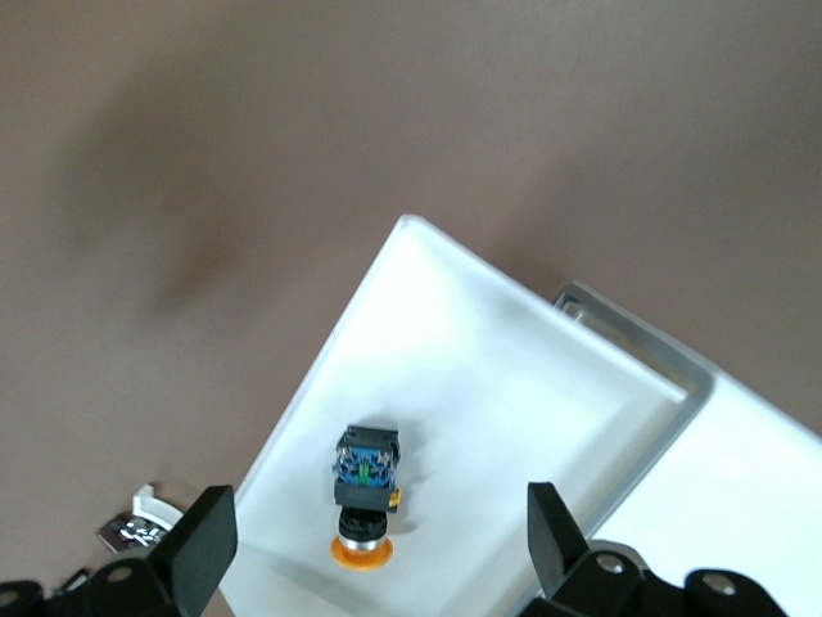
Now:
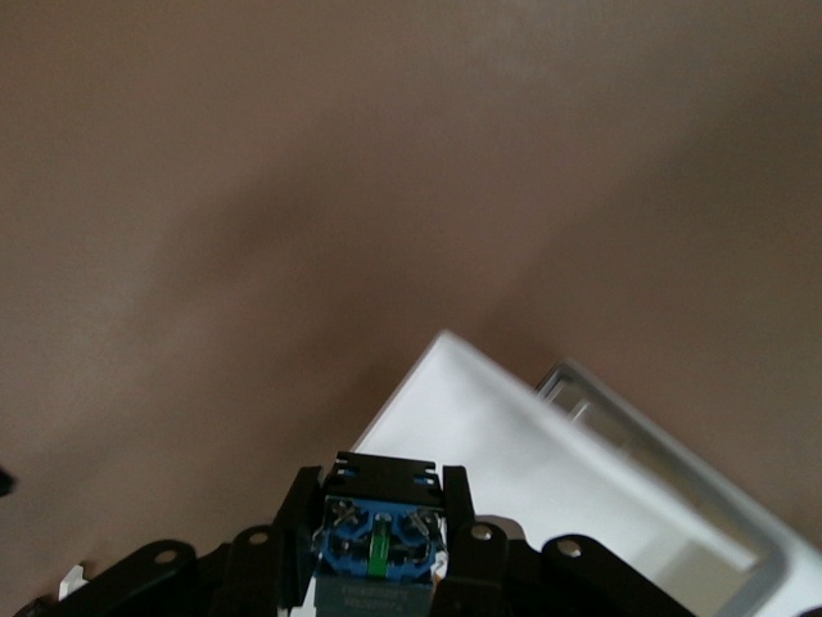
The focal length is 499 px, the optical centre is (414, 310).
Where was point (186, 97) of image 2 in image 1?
[205, 52]
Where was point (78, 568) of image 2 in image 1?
[149, 488]
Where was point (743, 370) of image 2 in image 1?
[766, 274]
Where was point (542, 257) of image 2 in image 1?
[544, 172]
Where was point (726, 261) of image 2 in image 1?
[738, 160]
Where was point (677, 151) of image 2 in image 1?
[675, 50]
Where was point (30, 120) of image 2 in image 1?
[79, 89]
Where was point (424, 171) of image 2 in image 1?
[422, 98]
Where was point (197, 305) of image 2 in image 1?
[228, 243]
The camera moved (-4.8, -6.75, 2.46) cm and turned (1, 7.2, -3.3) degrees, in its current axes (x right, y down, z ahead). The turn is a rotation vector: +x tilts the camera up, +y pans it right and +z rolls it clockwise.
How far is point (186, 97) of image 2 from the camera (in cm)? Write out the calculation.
Same point in image 1: (205, 52)
Lens distortion: small
Without the rotation = (205, 52) rotated by (-1, -7.2, 3.3) degrees = (145, 33)
Parallax in y = 33 - 97 = -64 px
Pixels from centre = 33 - 310 = -277 px
Depth = (focal length * move down - pixels from centre * move ahead) / parallax = (499 * (-6.75) - (-277) * 2.46) / (-64) = (-3368.25 - (-681.42)) / (-64) = -2686.83 / (-64) = 42.0 cm
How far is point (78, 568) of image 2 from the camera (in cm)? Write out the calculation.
Same point in image 1: (149, 488)
Lens distortion: small
Without the rotation = (149, 488) rotated by (-1, -7.2, 3.3) degrees = (49, 494)
Parallax in y = 494 - 568 = -74 px
Pixels from centre = 494 - 310 = 184 px
Depth = (focal length * move down - pixels from centre * move ahead) / parallax = (499 * (-6.75) - 184 * 2.46) / (-74) = (-3368.25 - 452.64) / (-74) = -3820.89 / (-74) = 51.6 cm
